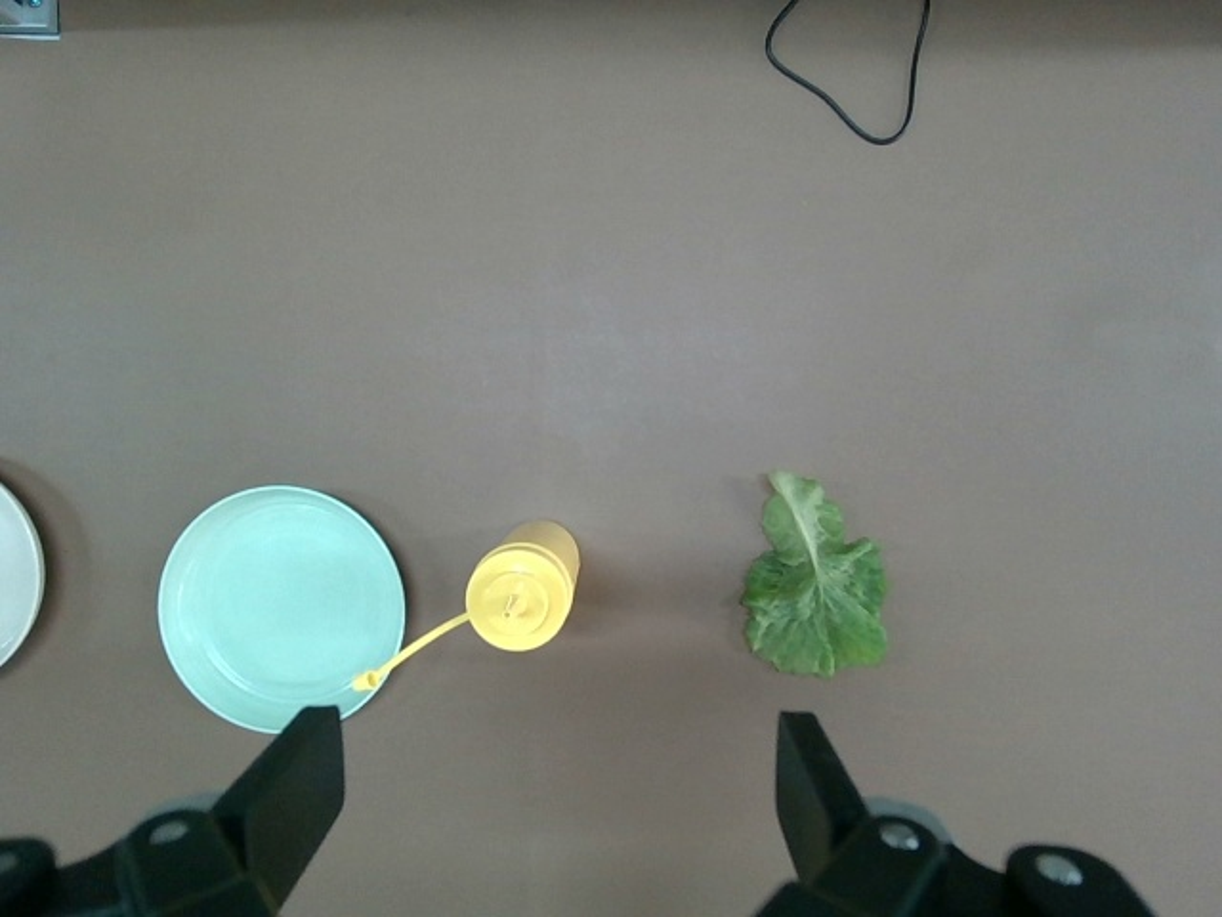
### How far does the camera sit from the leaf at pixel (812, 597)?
It's about 585 mm away.

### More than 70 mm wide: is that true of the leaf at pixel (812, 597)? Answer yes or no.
Yes

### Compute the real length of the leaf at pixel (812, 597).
156 mm or so.

